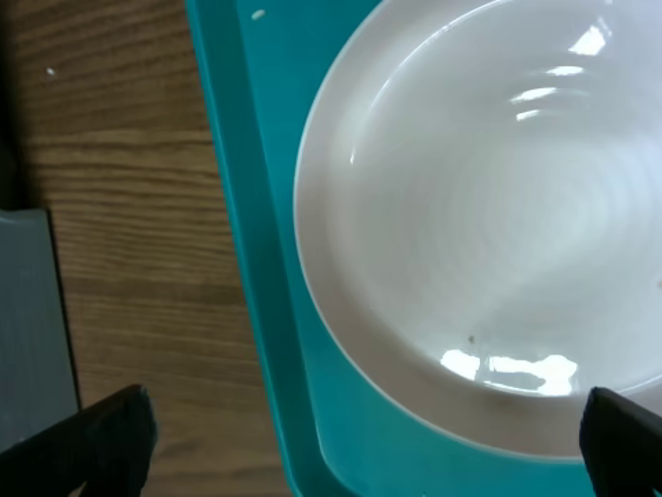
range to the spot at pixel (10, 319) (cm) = 22
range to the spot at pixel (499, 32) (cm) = 16
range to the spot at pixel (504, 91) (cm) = 16
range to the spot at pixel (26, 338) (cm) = 23
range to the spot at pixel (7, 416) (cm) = 22
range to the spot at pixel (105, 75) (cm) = 21
